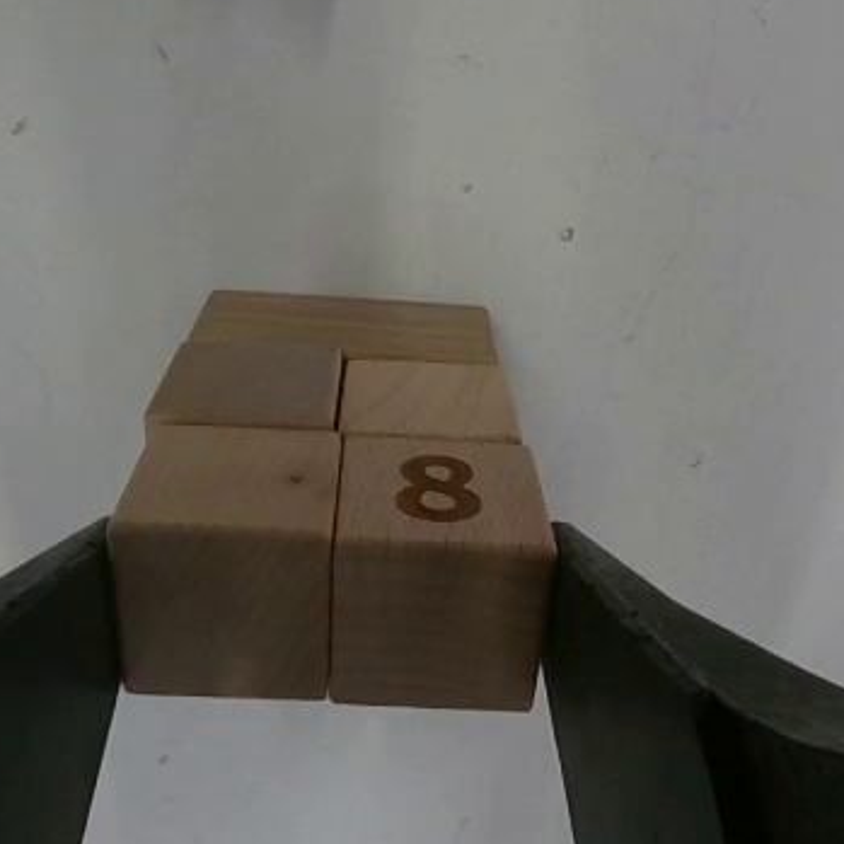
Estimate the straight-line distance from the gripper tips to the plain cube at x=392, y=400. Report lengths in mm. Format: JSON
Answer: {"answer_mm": 26}
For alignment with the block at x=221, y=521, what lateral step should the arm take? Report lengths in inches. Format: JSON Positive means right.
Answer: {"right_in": -0.6}
